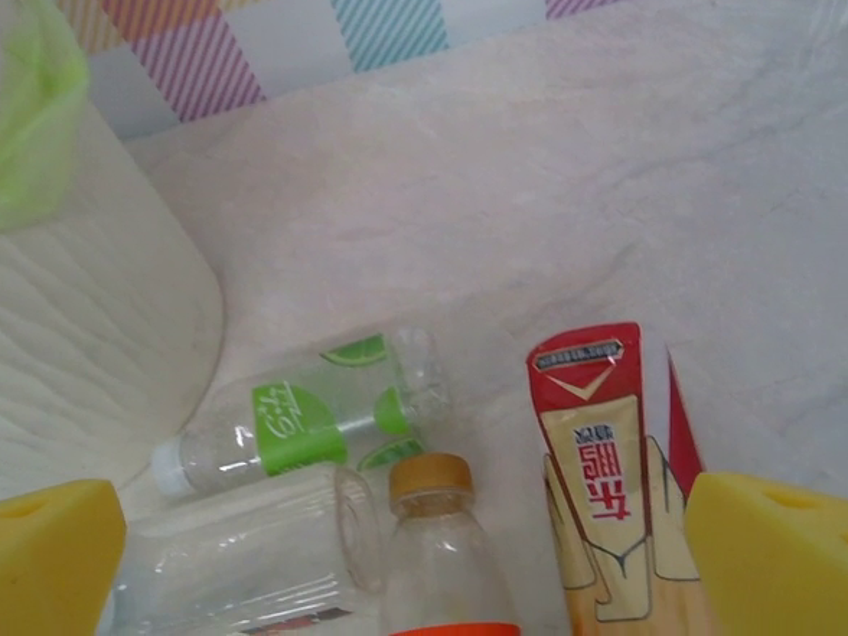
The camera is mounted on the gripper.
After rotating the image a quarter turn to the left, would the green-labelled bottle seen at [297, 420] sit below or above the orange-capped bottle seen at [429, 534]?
below
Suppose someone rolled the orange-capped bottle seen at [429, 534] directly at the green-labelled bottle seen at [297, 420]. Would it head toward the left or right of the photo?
left
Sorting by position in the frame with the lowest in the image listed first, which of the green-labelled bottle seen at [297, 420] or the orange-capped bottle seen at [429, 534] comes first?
the orange-capped bottle
